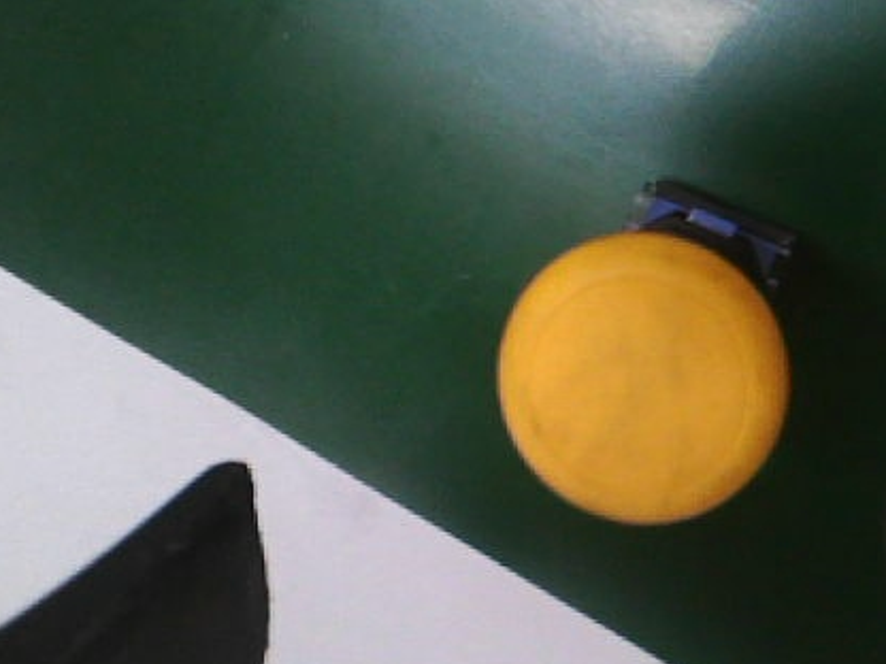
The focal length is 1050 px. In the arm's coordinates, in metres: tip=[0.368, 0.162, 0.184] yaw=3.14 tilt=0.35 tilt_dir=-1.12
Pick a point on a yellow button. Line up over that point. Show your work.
Yellow button: pixel (644, 360)
Where the gripper would land: (604, 506)
Offset right in the image ≈ 0.006 m
Offset up in the image ≈ 0.017 m
Image right, in the arm's axes = (cos(yaw), sin(yaw)) = (cos(3.14), sin(3.14)) = (-1.000, 0.002)
Image up, in the arm's axes = (-sin(yaw), cos(yaw)) = (-0.002, -1.000)
Move = offset right × image right + offset up × image up = 0.006 × (-1.000, 0.002) + 0.017 × (-0.002, -1.000) = (-0.006, -0.017) m
Target = tip + move = (0.368, 0.162) + (-0.006, -0.017) = (0.362, 0.145) m
Length of the move = √((-0.006)² + (-0.017)²) = 0.018 m
Lined up before moving (within 0.02 m)? 0.018 < 0.02, so yes
